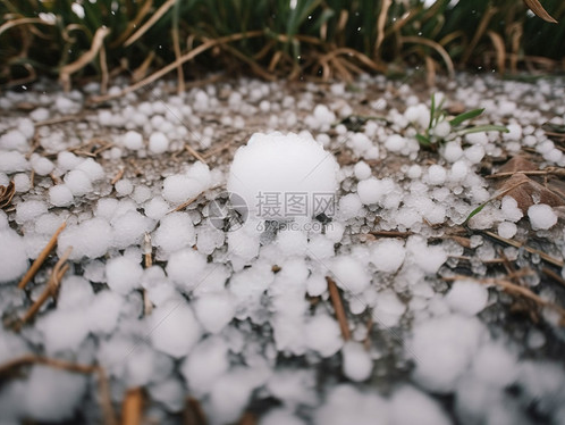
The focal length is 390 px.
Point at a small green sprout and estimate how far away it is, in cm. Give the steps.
Location: (452, 124)
Edge pixels: (415, 134), (507, 128)
Span in the image = √((507 - 415)² + (134 - 128)²) = 92 px
Actual span ≈ 4.3 cm
Depth = focal length · actual span / span in the image = 390 · 4.3 / 92 = 18.2 cm
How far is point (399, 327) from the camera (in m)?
0.118
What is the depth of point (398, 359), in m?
0.112
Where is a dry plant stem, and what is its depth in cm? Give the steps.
Location: (178, 63)
Edge pixels: (92, 101), (262, 31)
Span in the image = √((262 - 92)² + (101 - 31)²) = 184 px
Actual span ≈ 11.2 cm
Depth = focal length · actual span / span in the image = 390 · 11.2 / 184 = 23.7 cm
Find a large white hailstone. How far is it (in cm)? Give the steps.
Location: (284, 176)
Edge pixels: (229, 171), (337, 182)
Span in the image = √((337 - 229)² + (182 - 171)²) = 109 px
Actual span ≈ 3.9 cm
Depth = focal length · actual span / span in the image = 390 · 3.9 / 109 = 14.0 cm
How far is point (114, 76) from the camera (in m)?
0.244
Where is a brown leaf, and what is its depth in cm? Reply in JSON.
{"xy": [530, 192], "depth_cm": 15.2}
